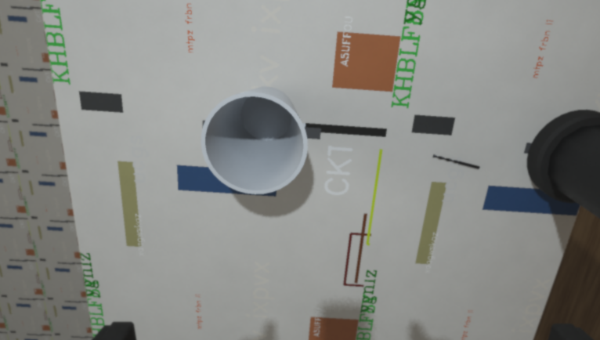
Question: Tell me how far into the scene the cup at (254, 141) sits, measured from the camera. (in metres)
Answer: Approximately 0.375 metres

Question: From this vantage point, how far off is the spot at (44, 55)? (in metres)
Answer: Approximately 1.255 metres

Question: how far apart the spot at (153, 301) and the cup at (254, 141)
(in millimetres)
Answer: Approximately 232 millimetres

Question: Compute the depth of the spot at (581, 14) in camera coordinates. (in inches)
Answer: Approximately 13.5 inches

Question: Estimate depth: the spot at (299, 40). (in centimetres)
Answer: Approximately 35.4 centimetres

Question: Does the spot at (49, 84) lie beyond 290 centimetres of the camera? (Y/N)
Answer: N

